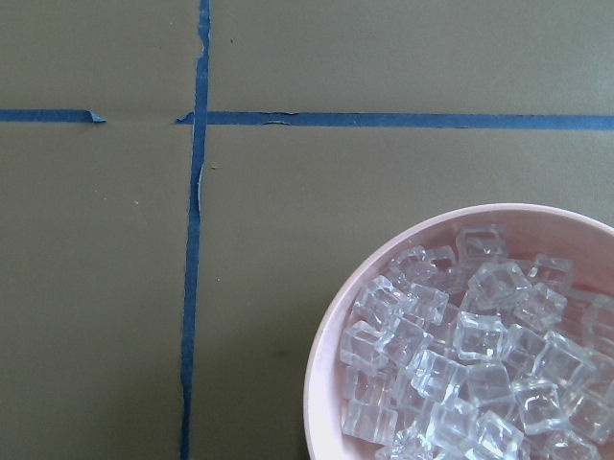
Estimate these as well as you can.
farther from viewpoint the surface at [333, 402] vs the surface at [363, 119]: The surface at [363, 119]
farther from viewpoint the surface at [91, 301] vs the surface at [333, 367]: The surface at [91, 301]
distance from camera to the surface at [265, 414]: 13 in
the surface at [159, 235] depth estimate: 13 in
